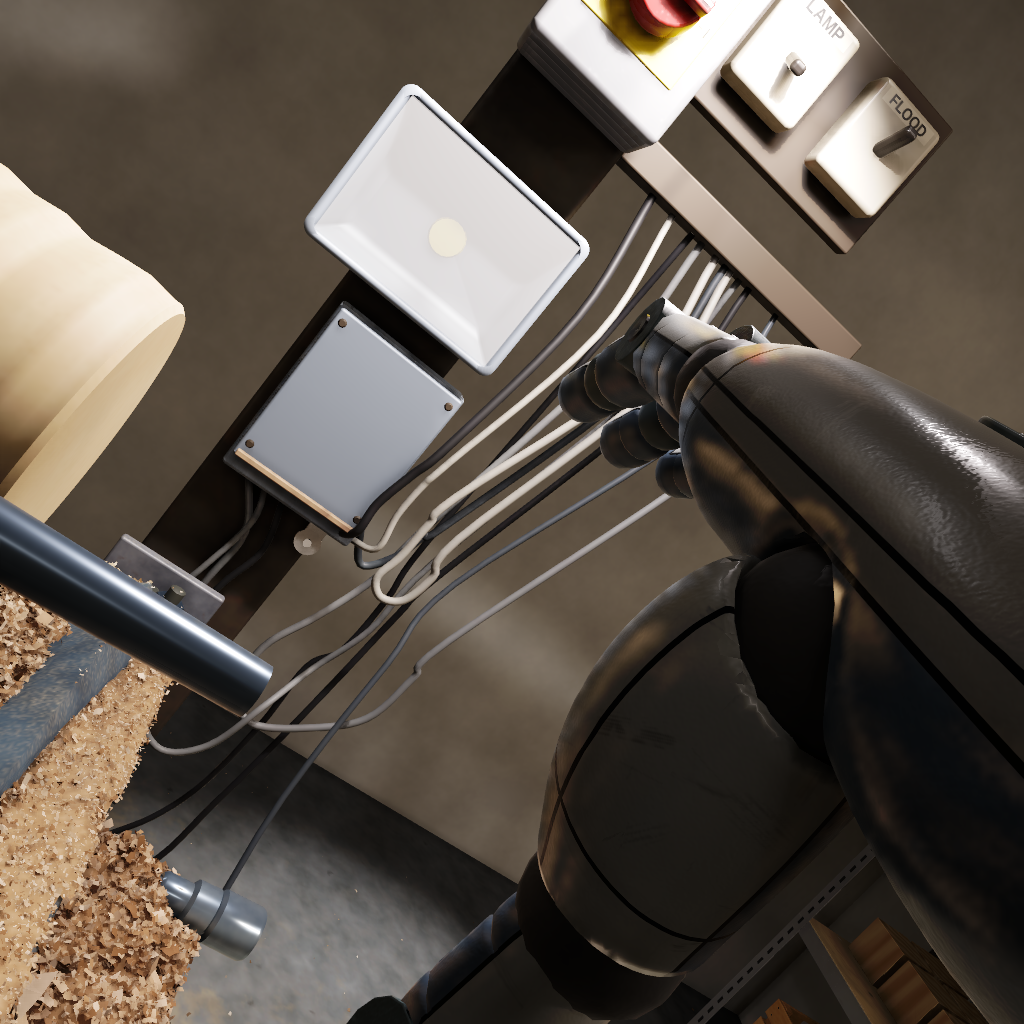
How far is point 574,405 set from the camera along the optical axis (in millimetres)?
204

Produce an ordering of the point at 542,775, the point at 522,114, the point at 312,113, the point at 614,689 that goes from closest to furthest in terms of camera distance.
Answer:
1. the point at 614,689
2. the point at 522,114
3. the point at 312,113
4. the point at 542,775

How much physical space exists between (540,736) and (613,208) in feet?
4.388

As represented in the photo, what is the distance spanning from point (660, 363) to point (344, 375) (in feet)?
1.442

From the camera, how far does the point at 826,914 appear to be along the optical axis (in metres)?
2.617

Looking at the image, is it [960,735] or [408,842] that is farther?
[408,842]

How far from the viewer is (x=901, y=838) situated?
6.4 cm

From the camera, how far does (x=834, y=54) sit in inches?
21.81

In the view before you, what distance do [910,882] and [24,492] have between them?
222 millimetres

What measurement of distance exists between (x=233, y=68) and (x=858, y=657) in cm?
196.0

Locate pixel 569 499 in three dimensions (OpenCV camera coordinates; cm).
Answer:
(14.0, -3.1, 209.0)

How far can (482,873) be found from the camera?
7.687 feet

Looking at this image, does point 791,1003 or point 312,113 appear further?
point 791,1003

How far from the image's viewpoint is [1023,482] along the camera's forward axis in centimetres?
7.4

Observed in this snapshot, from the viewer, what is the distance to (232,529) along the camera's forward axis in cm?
61.7

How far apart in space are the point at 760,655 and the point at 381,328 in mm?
538

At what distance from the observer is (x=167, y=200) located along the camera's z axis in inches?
69.65

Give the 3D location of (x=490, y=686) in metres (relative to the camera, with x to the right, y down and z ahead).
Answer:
(-0.056, 0.452, 2.219)

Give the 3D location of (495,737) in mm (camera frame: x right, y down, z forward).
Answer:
(-44, 597, 2268)

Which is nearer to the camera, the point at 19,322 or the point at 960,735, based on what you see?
the point at 960,735

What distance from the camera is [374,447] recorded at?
0.578 m

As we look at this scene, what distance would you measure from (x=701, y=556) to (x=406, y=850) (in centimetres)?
106.2

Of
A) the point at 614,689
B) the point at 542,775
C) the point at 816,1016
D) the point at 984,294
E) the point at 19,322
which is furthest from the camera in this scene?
the point at 816,1016
